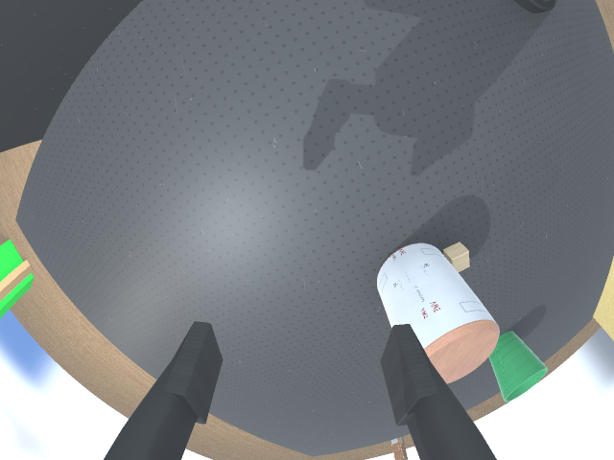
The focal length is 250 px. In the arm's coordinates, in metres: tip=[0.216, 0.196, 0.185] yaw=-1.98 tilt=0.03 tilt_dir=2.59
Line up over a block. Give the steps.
Block: at (458, 256)
Going straight down, the gripper lands at: (303, 223)
Error right in the image ~ 0.144 m
Error up in the image ~ -0.023 m
Image right, in the arm's axes = (cos(yaw), sin(yaw)) = (cos(-1.98), sin(-1.98)) = (-0.398, -0.917)
Image up, in the arm's axes = (-sin(yaw), cos(yaw)) = (0.917, -0.398)
Move = error right * image right + error up * image up = 0.144 * (-0.398, -0.917) + (-0.023) * (0.917, -0.398) = (-0.078, -0.123) m
New position = tip + move = (0.216, 0.196) + (-0.078, -0.123) = (0.138, 0.073) m
Distance to move = sqrt((-0.078)**2 + (-0.123)**2) = 0.146 m
Already lined up (within 0.02 m)? 0.146 >= 0.02, so no
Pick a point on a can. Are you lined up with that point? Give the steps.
Can: at (437, 310)
Going straight down, the gripper lands at: (303, 223)
Error right in the image ~ 0.088 m
Error up in the image ~ -0.022 m
Image right, in the arm's axes = (cos(yaw), sin(yaw)) = (cos(-1.98), sin(-1.98)) = (-0.398, -0.917)
Image up, in the arm's axes = (-sin(yaw), cos(yaw)) = (0.917, -0.398)
Move = error right * image right + error up * image up = 0.088 * (-0.398, -0.917) + (-0.022) * (0.917, -0.398) = (-0.055, -0.072) m
New position = tip + move = (0.216, 0.196) + (-0.055, -0.072) = (0.161, 0.124) m
Distance to move = sqrt((-0.055)**2 + (-0.072)**2) = 0.091 m
Lined up (within 0.02 m)? 0.091 >= 0.02, so no
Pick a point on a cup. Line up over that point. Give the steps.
Cup: at (515, 366)
Going straight down, the gripper lands at: (303, 223)
Error right in the image ~ 0.313 m
Error up in the image ~ -0.194 m
Image right, in the arm's axes = (cos(yaw), sin(yaw)) = (cos(-1.98), sin(-1.98)) = (-0.398, -0.917)
Image up, in the arm's axes = (-sin(yaw), cos(yaw)) = (0.917, -0.398)
Move = error right * image right + error up * image up = 0.313 * (-0.398, -0.917) + (-0.194) * (0.917, -0.398) = (-0.302, -0.210) m
New position = tip + move = (0.216, 0.196) + (-0.302, -0.210) = (-0.086, -0.014) m
Distance to move = sqrt((-0.302)**2 + (-0.210)**2) = 0.368 m
Already lined up (within 0.02 m)? 0.368 >= 0.02, so no
